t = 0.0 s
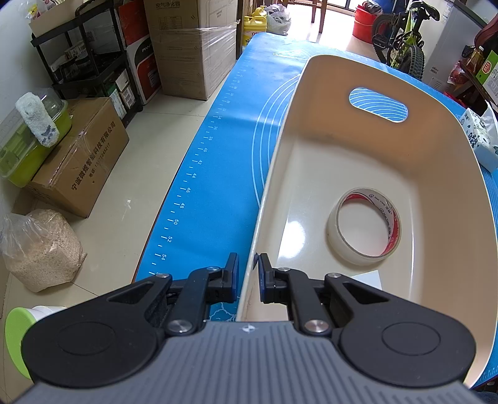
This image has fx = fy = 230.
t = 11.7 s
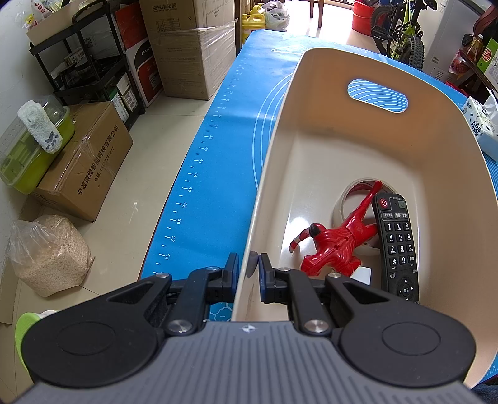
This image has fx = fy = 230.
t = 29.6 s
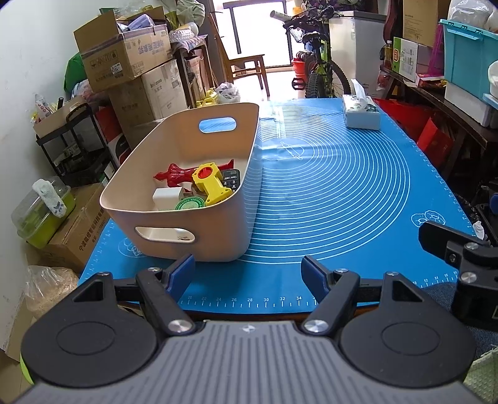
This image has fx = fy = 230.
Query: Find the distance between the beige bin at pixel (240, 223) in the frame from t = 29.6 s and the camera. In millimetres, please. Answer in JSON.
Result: {"estimate_mm": 263}
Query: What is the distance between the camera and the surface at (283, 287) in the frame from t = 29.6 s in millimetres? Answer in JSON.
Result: {"estimate_mm": 271}
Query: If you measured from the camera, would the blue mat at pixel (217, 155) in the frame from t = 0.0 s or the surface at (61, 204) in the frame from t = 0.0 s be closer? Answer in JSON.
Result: {"estimate": "blue mat at pixel (217, 155) in the frame from t = 0.0 s"}
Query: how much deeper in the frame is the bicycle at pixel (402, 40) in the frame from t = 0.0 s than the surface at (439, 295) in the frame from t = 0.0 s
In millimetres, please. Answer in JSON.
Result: {"estimate_mm": 495}
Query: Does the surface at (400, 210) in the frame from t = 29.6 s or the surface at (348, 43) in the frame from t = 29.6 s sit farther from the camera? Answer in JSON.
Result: {"estimate": "surface at (348, 43) in the frame from t = 29.6 s"}
